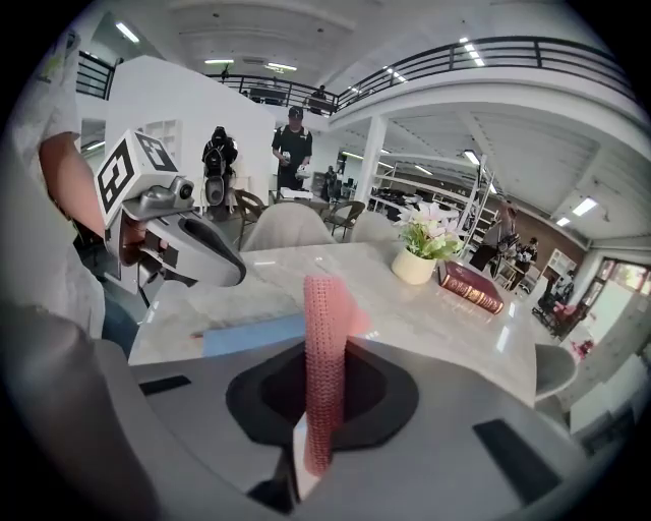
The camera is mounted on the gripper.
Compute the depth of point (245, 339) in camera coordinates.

18.2 cm

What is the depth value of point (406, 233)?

40.0 cm

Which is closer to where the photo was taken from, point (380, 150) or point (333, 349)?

point (333, 349)

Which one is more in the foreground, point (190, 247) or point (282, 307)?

point (190, 247)

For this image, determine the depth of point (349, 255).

46.8 cm

